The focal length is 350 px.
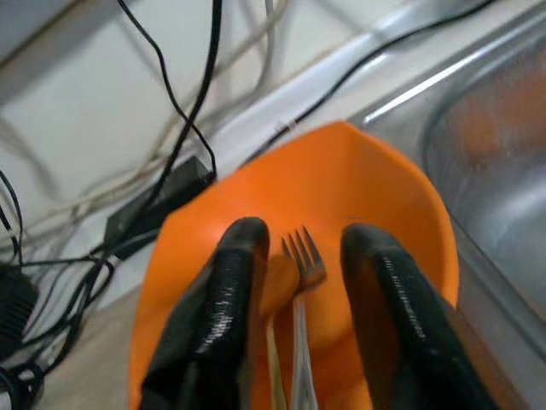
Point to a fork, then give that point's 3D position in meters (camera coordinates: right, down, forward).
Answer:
(304, 282), at (0.019, 0.050, 0.226)

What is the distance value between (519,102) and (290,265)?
25.8cm

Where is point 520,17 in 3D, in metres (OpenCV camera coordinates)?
(0.209, -0.161, 0.295)

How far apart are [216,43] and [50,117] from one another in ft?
0.658

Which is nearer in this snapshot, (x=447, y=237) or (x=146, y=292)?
(x=447, y=237)

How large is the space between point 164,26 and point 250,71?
9.0 cm

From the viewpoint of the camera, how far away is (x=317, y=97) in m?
0.369

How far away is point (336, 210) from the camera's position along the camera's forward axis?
0.775ft

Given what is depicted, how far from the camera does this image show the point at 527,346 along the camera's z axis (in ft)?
0.504

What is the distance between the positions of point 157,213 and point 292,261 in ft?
0.600

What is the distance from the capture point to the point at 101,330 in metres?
0.323

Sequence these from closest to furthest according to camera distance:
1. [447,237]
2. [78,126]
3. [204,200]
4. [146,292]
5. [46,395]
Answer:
[447,237]
[146,292]
[204,200]
[46,395]
[78,126]

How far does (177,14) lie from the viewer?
0.308 meters

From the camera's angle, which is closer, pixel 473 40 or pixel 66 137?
pixel 473 40

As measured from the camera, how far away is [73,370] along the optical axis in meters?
0.305

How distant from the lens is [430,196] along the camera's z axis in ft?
0.510

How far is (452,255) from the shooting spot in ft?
0.428

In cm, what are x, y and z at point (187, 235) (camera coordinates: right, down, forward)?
(-6.6, 2.2, 26.0)
